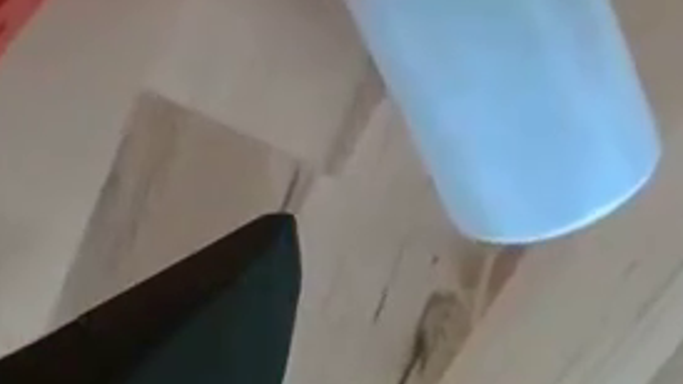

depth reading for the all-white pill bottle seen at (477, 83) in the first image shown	12.1 centimetres.
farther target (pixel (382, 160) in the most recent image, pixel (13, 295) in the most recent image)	Pixel (13, 295) in the most recent image.
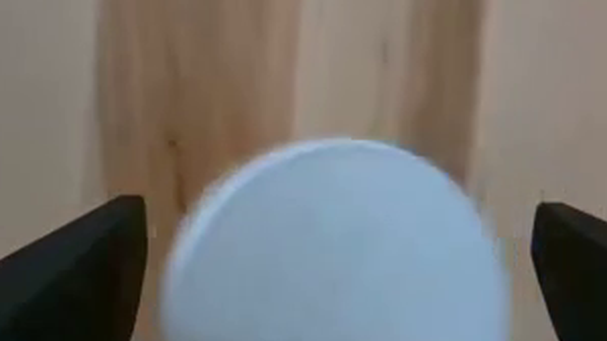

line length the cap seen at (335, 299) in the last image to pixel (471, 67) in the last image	9.1 centimetres.
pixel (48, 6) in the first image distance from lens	16.8 centimetres.
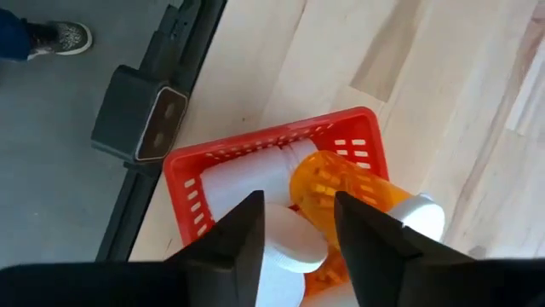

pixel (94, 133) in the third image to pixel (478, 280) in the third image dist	15.9 centimetres.
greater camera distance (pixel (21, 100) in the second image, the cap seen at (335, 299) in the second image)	Pixel (21, 100) in the second image.
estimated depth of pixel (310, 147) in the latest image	16.6 centimetres.
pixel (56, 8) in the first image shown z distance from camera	16.8 centimetres.
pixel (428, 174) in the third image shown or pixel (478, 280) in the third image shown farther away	Pixel (428, 174) in the third image shown.
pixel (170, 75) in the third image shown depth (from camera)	16.4 centimetres.
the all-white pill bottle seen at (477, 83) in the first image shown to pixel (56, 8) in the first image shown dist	9.1 centimetres.
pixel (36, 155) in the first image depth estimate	18.6 centimetres.
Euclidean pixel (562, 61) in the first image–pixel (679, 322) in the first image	9.2 centimetres.
